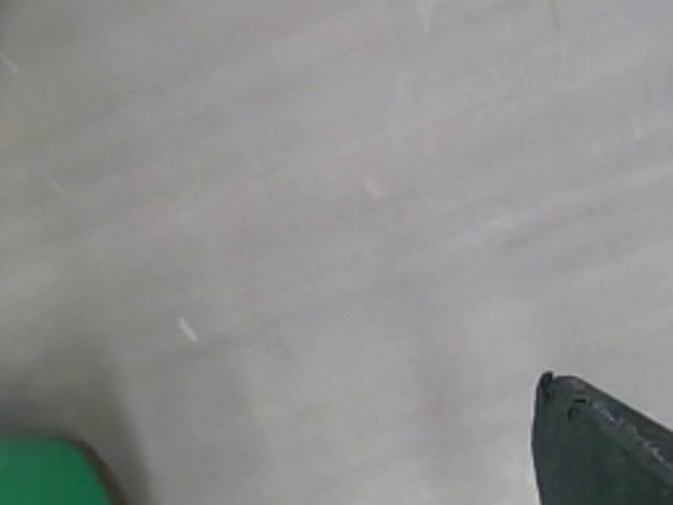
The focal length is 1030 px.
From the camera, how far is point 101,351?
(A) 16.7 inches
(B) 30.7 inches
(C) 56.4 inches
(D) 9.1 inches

(A)

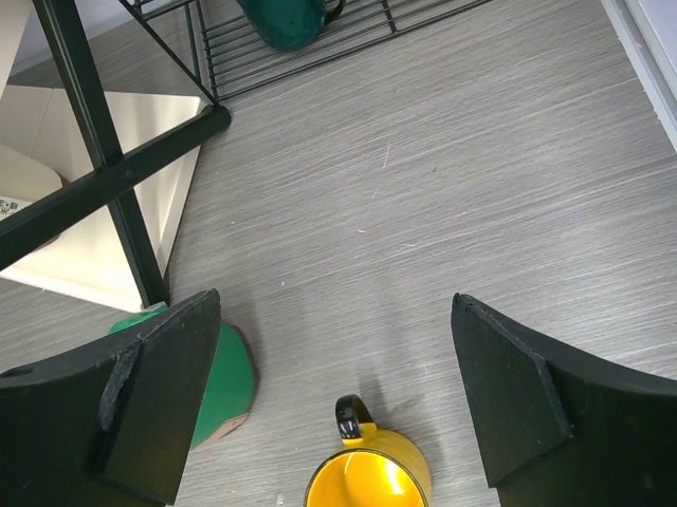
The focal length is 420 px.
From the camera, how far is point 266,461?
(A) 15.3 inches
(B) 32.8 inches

(A)

